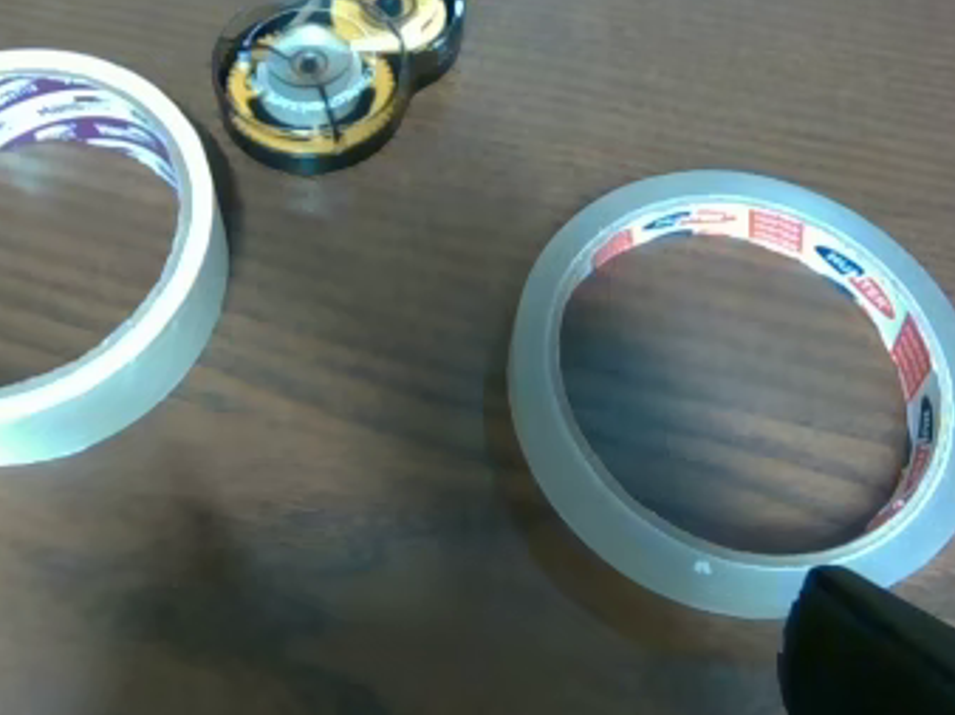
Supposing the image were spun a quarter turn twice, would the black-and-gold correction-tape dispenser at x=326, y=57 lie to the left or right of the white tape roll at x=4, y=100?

Left.

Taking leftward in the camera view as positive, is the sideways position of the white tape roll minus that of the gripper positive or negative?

Positive.

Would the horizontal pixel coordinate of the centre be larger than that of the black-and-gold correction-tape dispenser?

Yes.

